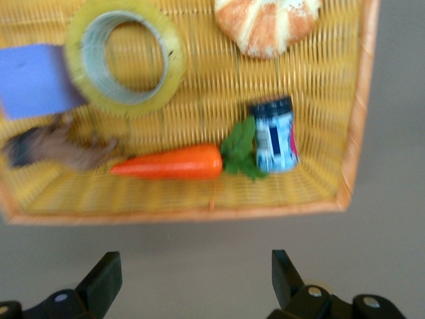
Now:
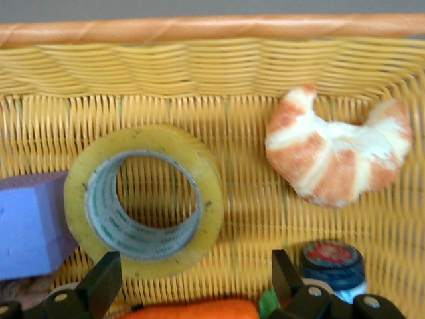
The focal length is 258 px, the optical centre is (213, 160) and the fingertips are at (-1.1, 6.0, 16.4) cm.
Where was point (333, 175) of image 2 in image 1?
[259, 23]
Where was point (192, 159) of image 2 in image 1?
[156, 16]
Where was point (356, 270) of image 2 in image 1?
[284, 103]
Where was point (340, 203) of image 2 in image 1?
[269, 49]
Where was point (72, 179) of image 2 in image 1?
[68, 40]
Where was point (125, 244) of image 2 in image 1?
[116, 94]
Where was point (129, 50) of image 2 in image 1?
out of view
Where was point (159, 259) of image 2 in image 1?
[138, 102]
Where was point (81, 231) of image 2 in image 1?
[81, 82]
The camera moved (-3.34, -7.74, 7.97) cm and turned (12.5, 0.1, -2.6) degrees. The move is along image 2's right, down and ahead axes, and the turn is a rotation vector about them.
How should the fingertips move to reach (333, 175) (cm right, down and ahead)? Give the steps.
Match in image 1: (259, 23)
Lens distortion: small
Without the rotation = (259, 23) rotated by (-12.5, -0.1, 2.6) degrees = (259, 91)
Disparity in y = 91 - 175 = -84 px
Pixels from centre = 91 - 160 = -69 px
Depth = (focal length × move down - pixels from centre × move ahead) / disparity = (258 × (-7.74) - (-69) × 7.97) / (-84) = (-1996.92 - (-549.93)) / (-84) = -1446.99 / (-84) = 17.2 cm
Right of the camera = (x - centre x) × depth / focal length = (333 - 213) × 17.2 / 258 = 8.0 cm
Down from the camera = (y - centre y) × depth / focal length = (175 - 160) × 17.2 / 258 = 1.0 cm
Offset = (right, down, depth) - fingertips = (8.0, 1.0, 17.2) - (-1.1, 6.0, 16.4) = (9.1, -5.0, 0.8) cm
Between the fingers? no
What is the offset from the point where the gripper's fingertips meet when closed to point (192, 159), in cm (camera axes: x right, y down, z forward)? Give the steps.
Match in image 1: (156, 16)
Lens distortion: small
Without the rotation = (156, 16) rotated by (-12.5, -0.1, 2.6) degrees = (165, 81)
Disparity in y = 81 - 159 = -78 px
Pixels from centre = 81 - 160 = -79 px
Depth = (focal length × move down - pixels from centre × move ahead) / disparity = (258 × (-7.74) - (-79) × 7.97) / (-78) = (-1996.92 - (-629.63)) / (-78) = -1367.29 / (-78) = 17.5 cm
Right of the camera = (x - centre x) × depth / focal length = (192 - 213) × 17.5 / 258 = -1.4 cm
Down from the camera = (y - centre y) × depth / focal length = (159 - 160) × 17.5 / 258 = -0.1 cm
Offset = (right, down, depth) - fingertips = (-1.4, -0.1, 17.5) - (-1.1, 6.0, 16.4) = (-0.3, -6.1, 1.1) cm
Between the fingers? no
